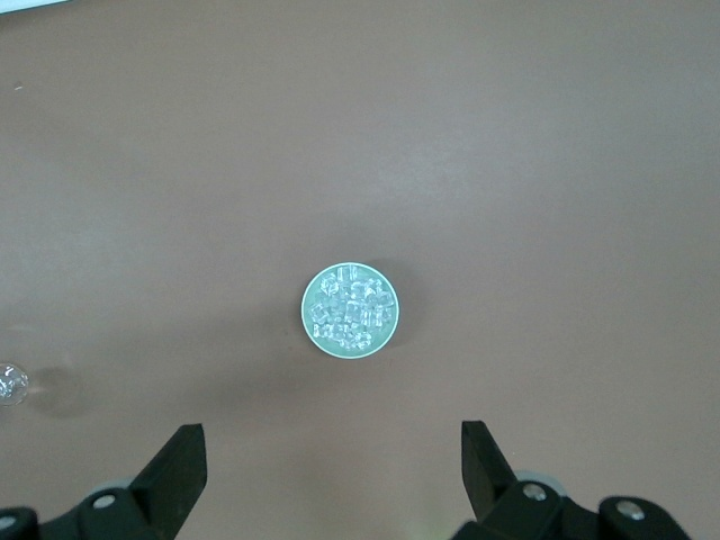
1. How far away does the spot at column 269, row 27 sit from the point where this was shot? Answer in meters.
0.612 meters.
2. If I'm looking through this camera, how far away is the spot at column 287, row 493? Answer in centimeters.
68.6 centimeters.
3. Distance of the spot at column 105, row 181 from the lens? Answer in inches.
25.2 inches.
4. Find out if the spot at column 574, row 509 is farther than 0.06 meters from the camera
Yes.
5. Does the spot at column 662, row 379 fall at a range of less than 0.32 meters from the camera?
No.
